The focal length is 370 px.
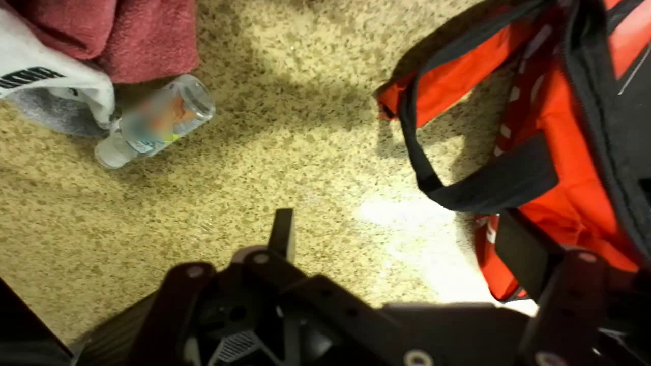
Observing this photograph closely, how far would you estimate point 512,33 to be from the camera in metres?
0.240

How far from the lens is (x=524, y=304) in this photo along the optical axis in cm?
44.4

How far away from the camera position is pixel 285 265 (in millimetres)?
111

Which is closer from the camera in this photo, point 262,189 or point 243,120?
point 243,120

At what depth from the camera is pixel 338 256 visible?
409mm

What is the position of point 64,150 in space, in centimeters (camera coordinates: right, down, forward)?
(-21.8, -2.8, 31.0)

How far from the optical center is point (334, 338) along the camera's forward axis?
0.261ft

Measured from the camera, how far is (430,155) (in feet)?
1.073

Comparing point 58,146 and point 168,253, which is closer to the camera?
point 58,146

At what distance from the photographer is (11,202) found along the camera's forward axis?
34.2 centimetres

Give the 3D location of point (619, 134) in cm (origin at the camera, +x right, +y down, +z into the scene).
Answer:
(17.6, -3.0, 22.6)

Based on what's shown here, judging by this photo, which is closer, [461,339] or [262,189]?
[461,339]

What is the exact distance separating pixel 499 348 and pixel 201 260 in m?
0.368

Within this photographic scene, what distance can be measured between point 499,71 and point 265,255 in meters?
0.246

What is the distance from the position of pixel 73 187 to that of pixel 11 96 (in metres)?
0.098

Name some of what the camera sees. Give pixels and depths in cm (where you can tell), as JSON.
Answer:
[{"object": "clear bottle", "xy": [155, 122]}, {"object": "table", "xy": [316, 152], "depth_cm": 32.1}]

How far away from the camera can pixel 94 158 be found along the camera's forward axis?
0.316 m

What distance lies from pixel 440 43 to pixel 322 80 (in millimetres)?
89
